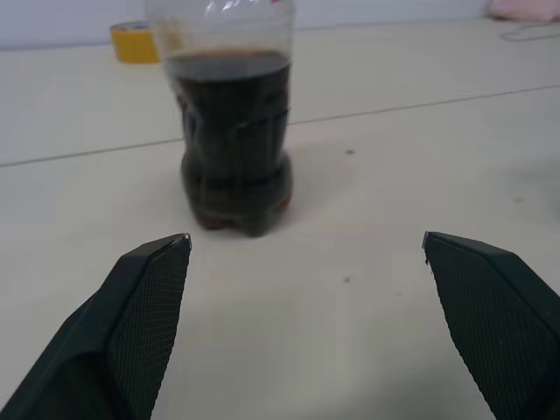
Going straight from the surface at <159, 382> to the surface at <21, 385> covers 2.7 centimeters.
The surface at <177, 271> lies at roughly 9.2 centimeters from the camera.
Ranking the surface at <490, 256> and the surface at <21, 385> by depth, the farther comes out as the surface at <490, 256>.
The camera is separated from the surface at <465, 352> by 8.0 centimeters.
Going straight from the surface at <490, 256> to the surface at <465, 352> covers 2.4 centimeters.
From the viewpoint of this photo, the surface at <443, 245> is 9.4 centimeters away.
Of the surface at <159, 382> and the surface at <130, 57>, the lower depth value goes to the surface at <159, 382>.
